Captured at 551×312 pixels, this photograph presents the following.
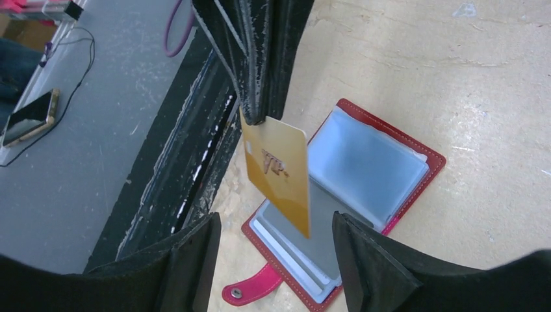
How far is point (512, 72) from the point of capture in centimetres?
21.2

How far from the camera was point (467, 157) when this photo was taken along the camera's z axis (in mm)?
209

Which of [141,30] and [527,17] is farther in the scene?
[141,30]

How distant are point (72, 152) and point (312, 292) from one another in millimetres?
446

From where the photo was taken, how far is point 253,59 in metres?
0.13

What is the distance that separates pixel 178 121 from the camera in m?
0.36

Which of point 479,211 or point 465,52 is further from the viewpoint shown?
point 465,52

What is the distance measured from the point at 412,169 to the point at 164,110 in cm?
31.2

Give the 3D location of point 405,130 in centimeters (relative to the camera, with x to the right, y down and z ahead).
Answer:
(10.5, -2.4, 23.5)

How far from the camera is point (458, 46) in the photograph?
236mm

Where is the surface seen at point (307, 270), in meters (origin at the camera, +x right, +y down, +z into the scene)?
(0.022, 0.090, 0.229)

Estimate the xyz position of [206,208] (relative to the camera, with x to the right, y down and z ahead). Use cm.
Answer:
(-8.1, 5.5, 31.2)

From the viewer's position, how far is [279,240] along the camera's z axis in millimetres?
247

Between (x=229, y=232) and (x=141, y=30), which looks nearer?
(x=229, y=232)

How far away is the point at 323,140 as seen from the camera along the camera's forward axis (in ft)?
0.84

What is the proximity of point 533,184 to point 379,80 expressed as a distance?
0.14 metres

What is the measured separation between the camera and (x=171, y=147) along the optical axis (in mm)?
353

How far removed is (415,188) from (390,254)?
143 millimetres

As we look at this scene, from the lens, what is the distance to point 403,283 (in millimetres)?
74

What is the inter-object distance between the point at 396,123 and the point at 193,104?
0.24 meters

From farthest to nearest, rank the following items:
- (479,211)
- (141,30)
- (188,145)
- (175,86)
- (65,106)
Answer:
(65,106) → (141,30) → (175,86) → (188,145) → (479,211)

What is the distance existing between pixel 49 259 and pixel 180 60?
1.114ft

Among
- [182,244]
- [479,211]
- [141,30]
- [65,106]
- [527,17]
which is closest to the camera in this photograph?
[182,244]
